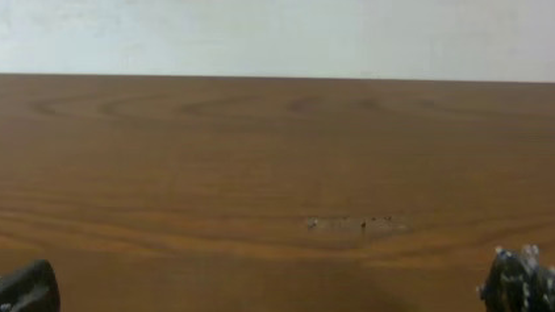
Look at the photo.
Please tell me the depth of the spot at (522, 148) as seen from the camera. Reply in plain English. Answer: From where the picture was taken, the spot at (522, 148) is about 45.8 cm away.
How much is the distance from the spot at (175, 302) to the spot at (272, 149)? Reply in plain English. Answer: The spot at (175, 302) and the spot at (272, 149) sit about 20.5 cm from each other.
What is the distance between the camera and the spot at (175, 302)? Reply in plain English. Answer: From the lens, the spot at (175, 302) is about 29.1 cm away.
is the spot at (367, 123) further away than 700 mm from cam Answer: No
